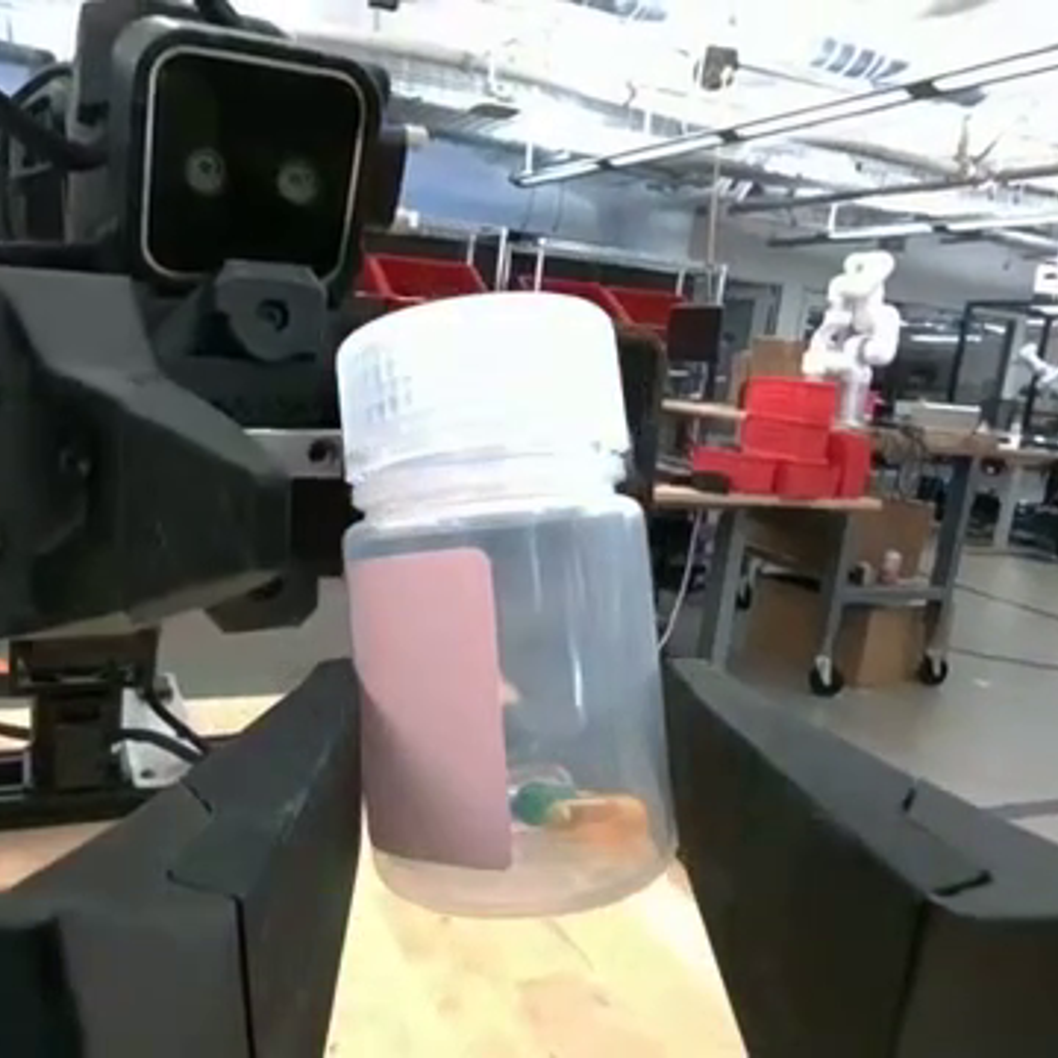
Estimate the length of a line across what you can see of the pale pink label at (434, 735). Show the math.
Actual size ≈ 3.1 cm
Edge pixels: (418, 554), (446, 861)
Apparent size = √((446 − 418)² + (861 − 554)²) = 308 px
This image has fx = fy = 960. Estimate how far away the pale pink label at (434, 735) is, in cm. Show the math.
Depth = focal length × actual size / apparent size = 960 × 3.1 / 308 = 9.7 cm
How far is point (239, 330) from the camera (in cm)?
18.4
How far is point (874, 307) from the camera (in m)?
3.178
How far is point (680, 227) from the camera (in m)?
5.542
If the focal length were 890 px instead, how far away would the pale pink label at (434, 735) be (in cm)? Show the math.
Depth = focal length × actual size / apparent size = 890 × 3.1 / 308 = 9.0 cm
